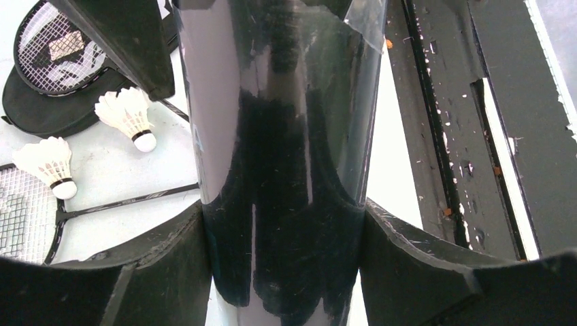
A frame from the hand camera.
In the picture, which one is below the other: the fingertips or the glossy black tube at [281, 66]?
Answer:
The fingertips appear below the glossy black tube at [281, 66] in the picture.
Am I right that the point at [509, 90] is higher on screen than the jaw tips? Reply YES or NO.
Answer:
YES.
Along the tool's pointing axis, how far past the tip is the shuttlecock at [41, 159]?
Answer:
17.1 centimetres.
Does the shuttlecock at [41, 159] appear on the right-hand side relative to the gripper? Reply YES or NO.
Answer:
NO
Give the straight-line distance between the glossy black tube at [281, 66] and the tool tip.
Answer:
9.0 centimetres from the fingertips.
